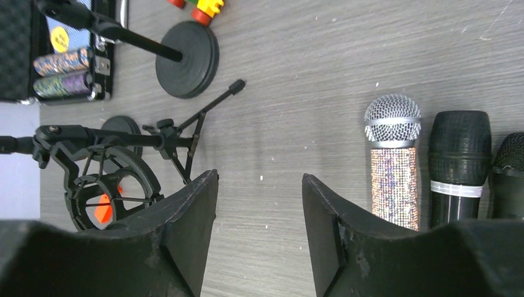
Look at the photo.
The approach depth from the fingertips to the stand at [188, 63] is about 25 cm.
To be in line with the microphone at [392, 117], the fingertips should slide 11 cm to the right.
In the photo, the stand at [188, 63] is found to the left of the gripper.
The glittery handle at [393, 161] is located 15 cm from the end effector's fingertips.
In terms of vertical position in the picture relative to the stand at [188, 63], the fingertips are further down.
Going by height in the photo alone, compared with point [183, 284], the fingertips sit higher.
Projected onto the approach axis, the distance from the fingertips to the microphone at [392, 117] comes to 8 cm.
